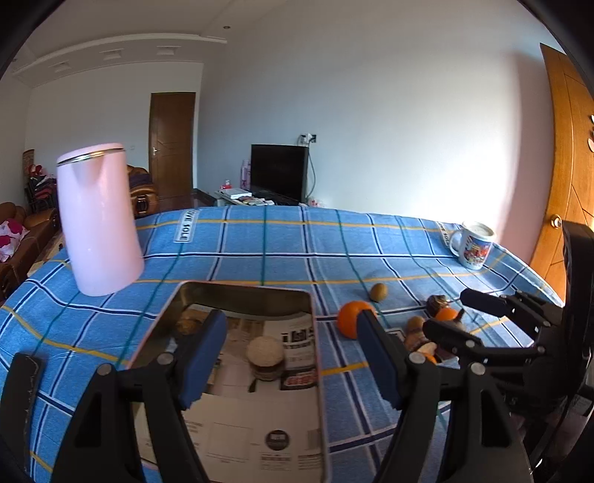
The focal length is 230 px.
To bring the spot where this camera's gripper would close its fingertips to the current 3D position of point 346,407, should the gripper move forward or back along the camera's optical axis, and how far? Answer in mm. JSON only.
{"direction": "forward", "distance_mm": 28}

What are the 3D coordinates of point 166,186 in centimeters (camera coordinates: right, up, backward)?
(-230.3, 125.8, -364.5)

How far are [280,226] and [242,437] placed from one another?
1.187 feet

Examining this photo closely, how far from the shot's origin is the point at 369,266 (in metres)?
0.393

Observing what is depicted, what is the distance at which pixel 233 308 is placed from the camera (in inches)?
10.11

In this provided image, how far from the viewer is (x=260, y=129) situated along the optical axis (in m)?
2.116

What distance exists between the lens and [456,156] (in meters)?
0.891

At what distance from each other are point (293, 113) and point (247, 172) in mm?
813

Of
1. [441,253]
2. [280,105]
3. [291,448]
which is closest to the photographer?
[291,448]

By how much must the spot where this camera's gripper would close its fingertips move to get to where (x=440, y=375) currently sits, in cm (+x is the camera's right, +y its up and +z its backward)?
(5.2, -0.7, 7.3)

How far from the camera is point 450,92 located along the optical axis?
0.760m

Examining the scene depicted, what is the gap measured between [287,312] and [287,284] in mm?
77

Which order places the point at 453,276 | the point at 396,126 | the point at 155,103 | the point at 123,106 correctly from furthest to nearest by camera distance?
the point at 155,103, the point at 123,106, the point at 396,126, the point at 453,276

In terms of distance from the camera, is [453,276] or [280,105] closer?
[453,276]

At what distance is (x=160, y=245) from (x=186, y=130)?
4186mm

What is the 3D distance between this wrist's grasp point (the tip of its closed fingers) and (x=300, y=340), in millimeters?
110

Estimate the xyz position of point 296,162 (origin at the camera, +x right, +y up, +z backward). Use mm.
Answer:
(40, 685, -1607)

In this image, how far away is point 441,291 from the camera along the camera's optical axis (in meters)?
0.325

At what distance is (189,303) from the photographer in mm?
249

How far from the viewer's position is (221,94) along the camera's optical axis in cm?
261.6

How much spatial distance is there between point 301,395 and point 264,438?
52mm

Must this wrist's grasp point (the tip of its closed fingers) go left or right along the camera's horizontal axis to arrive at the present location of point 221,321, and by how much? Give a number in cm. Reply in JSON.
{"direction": "left", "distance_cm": 3.3}

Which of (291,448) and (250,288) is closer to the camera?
(291,448)

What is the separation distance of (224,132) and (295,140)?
1554 mm

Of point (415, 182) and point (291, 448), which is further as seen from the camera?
point (415, 182)

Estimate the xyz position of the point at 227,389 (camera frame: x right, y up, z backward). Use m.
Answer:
(-0.056, -0.118, -0.169)

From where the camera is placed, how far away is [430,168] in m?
1.032
